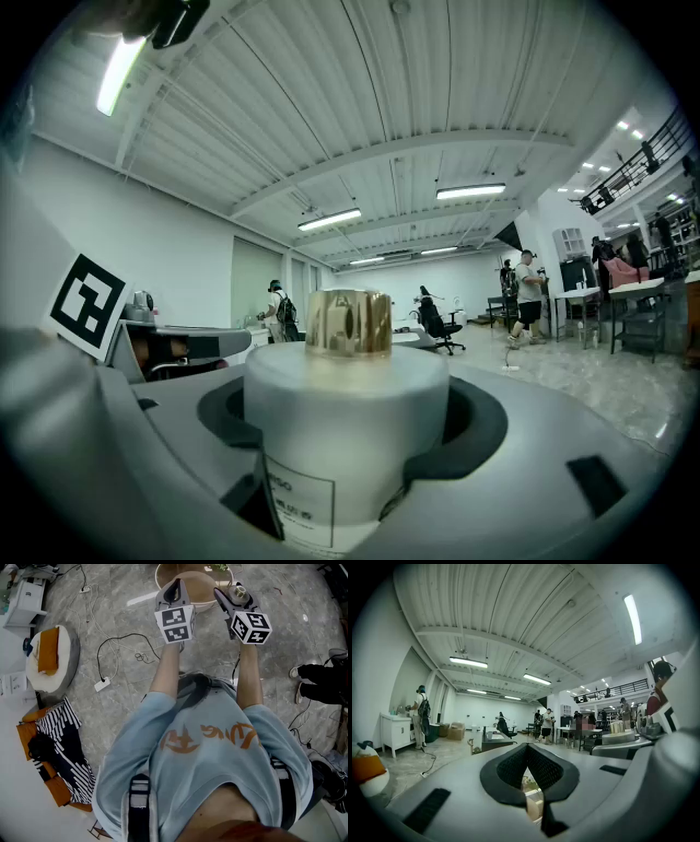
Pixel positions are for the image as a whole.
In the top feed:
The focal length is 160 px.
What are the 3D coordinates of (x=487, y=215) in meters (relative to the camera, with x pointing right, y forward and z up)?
(3.404, 3.170, 1.539)

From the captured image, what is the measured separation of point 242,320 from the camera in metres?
2.811

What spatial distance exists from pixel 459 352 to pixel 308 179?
372.0 cm

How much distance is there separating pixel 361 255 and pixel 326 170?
11.244 feet

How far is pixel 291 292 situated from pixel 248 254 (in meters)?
1.429

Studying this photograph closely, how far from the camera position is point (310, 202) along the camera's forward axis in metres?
2.351

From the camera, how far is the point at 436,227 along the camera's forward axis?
391.0cm

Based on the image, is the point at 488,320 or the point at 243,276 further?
the point at 488,320

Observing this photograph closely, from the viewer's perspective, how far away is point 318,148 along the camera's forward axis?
1630 millimetres

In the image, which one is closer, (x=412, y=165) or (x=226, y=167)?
(x=226, y=167)

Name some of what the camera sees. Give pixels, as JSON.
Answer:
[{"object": "container", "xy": [344, 428]}, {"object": "gold cap", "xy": [348, 323]}]

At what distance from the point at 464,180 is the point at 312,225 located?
8.934ft

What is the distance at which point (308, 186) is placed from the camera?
2281 millimetres

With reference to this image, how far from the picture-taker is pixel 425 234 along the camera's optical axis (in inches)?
172.86

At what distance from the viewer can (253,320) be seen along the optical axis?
3079 mm

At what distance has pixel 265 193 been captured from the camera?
210.4 centimetres

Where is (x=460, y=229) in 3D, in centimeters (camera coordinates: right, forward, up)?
(322.9, 411.6, 137.5)

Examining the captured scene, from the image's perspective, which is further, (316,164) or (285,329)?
(285,329)
